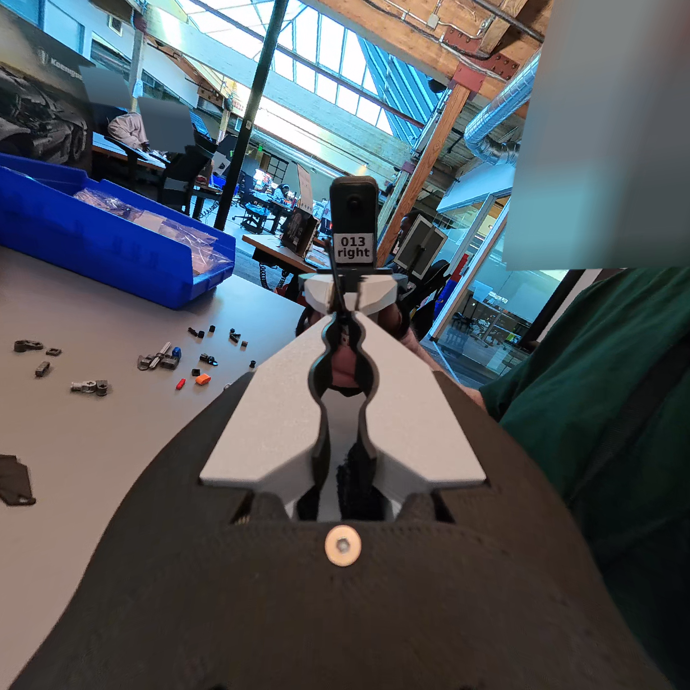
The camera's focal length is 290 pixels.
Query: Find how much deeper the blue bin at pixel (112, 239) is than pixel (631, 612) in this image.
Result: approx. 8.8 inches
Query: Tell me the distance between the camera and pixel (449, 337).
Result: approx. 178.9 inches
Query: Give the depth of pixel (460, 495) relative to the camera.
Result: approx. 2.4 inches
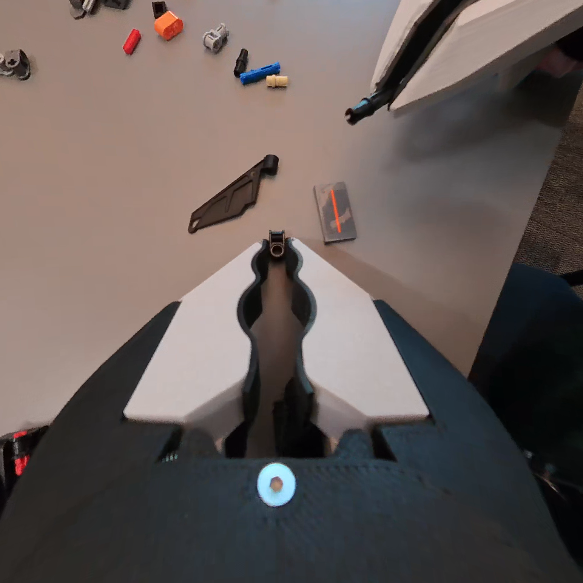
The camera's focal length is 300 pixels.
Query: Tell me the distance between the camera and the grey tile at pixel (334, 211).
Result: approx. 6.1 inches
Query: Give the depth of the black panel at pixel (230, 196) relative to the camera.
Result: approx. 6.0 inches
